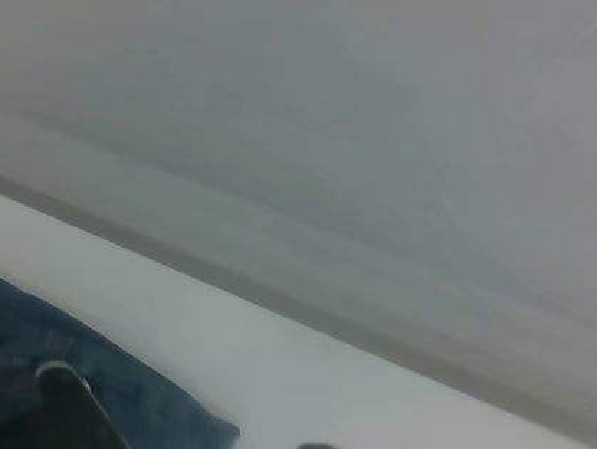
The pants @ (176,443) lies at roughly 63.5 centimetres from the camera.
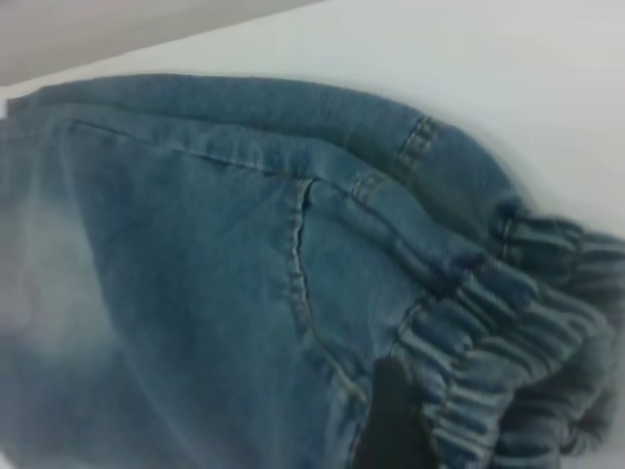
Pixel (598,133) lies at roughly 22.2 centimetres from the camera.
